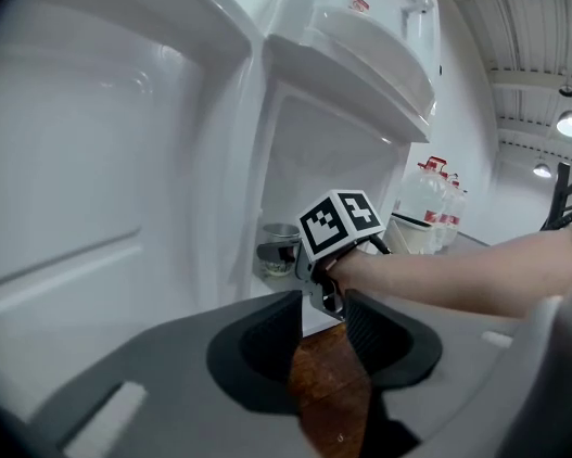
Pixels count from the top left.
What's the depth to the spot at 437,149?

Roughly 90.8 centimetres.

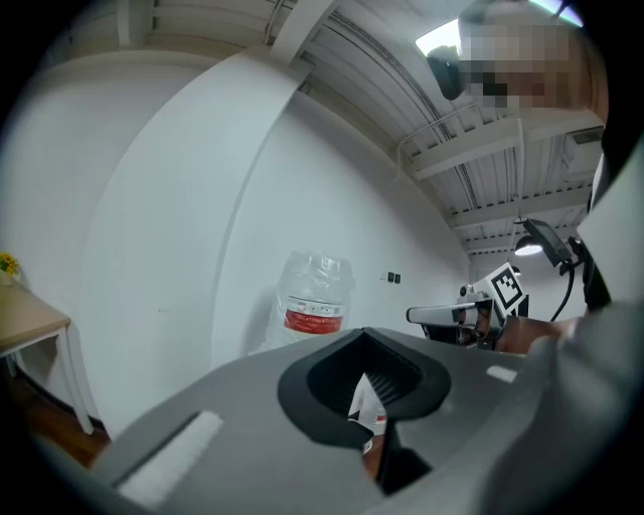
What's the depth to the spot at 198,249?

Roughly 41.3 centimetres.

